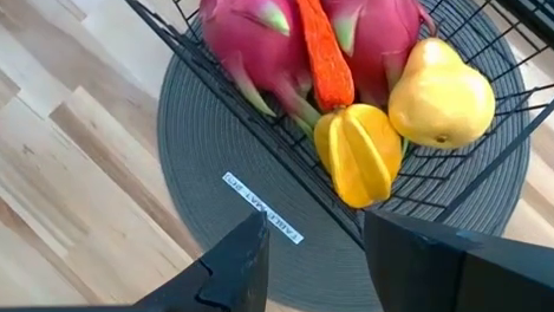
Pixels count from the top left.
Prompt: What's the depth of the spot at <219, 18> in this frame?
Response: around 315 mm

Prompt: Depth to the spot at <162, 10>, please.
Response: around 404 mm

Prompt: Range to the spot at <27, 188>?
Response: around 380 mm

